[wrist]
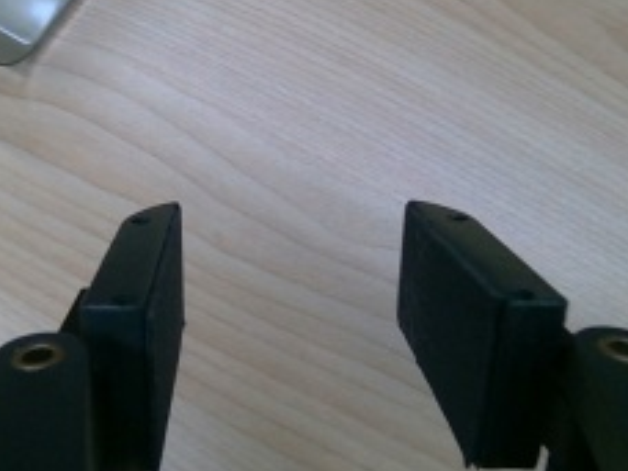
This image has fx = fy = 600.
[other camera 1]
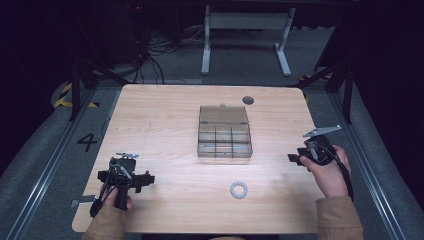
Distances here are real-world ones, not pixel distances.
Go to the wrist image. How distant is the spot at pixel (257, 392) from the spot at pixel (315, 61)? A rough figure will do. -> approximately 112 millimeters
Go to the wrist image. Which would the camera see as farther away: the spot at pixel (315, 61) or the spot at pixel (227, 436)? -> the spot at pixel (315, 61)
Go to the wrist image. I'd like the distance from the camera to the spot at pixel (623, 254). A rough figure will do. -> approximately 199 millimeters
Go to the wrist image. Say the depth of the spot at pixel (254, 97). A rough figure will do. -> approximately 202 millimeters
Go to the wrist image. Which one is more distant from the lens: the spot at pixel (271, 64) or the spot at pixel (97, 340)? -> the spot at pixel (271, 64)
